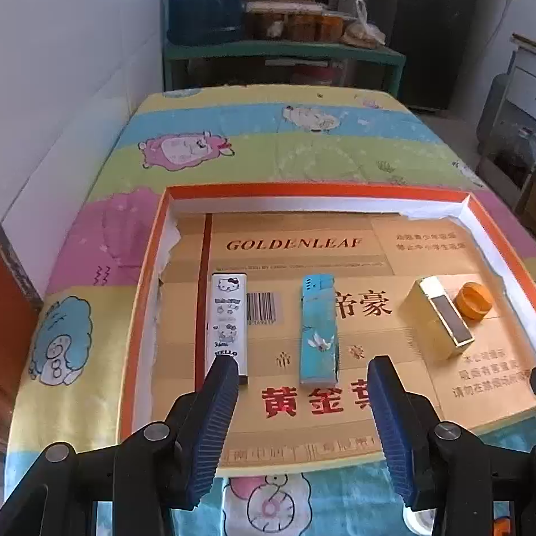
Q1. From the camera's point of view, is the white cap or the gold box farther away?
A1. The gold box is further.

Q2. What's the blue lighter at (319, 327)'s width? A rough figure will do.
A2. 23 mm or so.

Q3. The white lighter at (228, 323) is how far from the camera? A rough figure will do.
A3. Looks like 215 mm.

